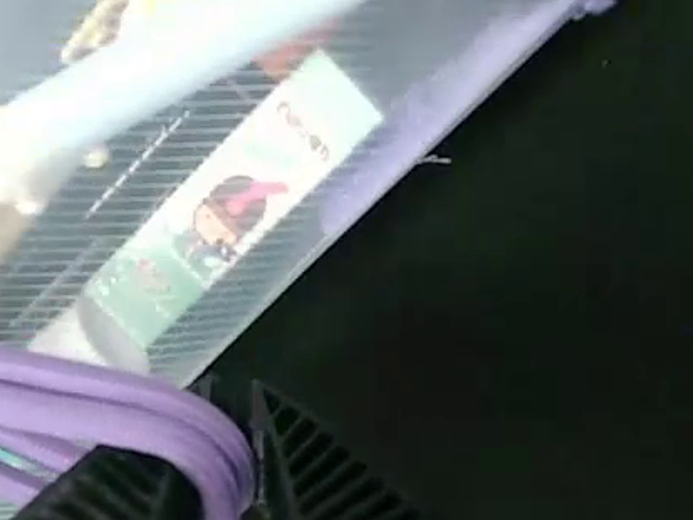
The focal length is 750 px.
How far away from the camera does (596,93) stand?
140mm

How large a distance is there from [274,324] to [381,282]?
0.080 feet

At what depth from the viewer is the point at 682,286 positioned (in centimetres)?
15.3

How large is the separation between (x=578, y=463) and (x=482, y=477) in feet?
0.068

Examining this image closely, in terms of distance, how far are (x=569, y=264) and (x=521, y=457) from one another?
0.148ft

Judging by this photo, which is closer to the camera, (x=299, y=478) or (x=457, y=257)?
(x=299, y=478)

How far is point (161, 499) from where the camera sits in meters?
0.099

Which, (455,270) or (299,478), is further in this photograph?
(455,270)

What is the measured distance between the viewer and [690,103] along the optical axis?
0.463 feet

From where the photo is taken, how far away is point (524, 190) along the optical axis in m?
0.145

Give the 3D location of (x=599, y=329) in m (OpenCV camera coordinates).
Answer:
(0.051, 0.014, 0.155)

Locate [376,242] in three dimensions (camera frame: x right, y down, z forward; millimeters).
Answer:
(6, -3, 149)

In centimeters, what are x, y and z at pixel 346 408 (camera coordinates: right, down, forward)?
(0.0, 3.2, 16.0)

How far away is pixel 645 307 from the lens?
0.154 metres

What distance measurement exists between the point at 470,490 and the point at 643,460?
38mm

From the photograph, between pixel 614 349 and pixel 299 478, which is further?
pixel 614 349

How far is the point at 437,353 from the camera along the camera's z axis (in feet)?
0.512

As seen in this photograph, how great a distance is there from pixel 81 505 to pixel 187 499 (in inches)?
0.72

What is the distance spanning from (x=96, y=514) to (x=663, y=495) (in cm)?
13.0

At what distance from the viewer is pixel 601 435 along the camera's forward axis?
0.164 meters

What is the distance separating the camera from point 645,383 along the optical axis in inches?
6.30
